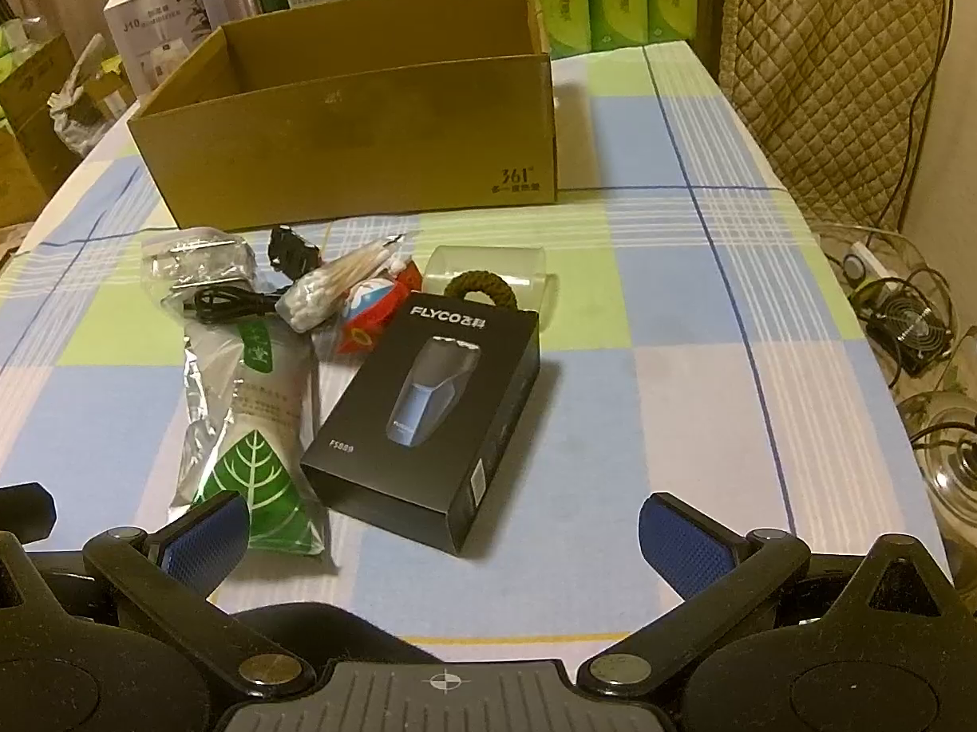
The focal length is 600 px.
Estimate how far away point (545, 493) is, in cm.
29.7
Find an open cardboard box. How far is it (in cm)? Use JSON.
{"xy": [359, 139], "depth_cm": 41.7}
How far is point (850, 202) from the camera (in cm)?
81.0
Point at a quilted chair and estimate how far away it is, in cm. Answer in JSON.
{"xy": [838, 43], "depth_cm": 64.1}
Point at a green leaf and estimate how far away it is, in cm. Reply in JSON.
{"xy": [251, 426], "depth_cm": 29.8}
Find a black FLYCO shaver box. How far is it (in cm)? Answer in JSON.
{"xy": [431, 418], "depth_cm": 28.3}
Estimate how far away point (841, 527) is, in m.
0.250
